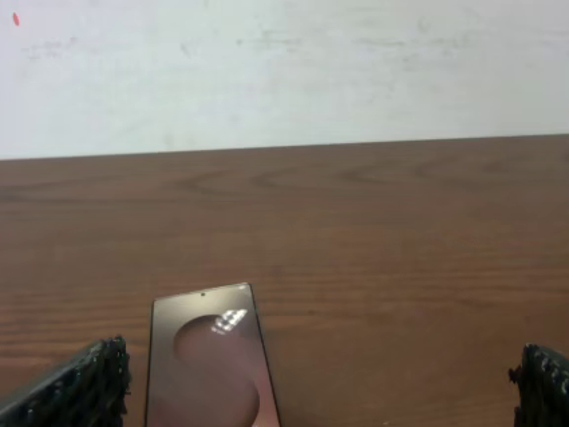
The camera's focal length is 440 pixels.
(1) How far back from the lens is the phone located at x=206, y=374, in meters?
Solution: about 0.291 m
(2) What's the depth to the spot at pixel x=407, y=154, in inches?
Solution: about 23.4 in
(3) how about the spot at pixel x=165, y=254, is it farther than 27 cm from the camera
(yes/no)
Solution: yes
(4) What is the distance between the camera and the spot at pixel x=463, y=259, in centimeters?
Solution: about 39.3 cm
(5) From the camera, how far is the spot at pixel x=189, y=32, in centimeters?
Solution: about 53.2 cm
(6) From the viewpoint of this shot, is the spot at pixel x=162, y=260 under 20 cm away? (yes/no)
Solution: no
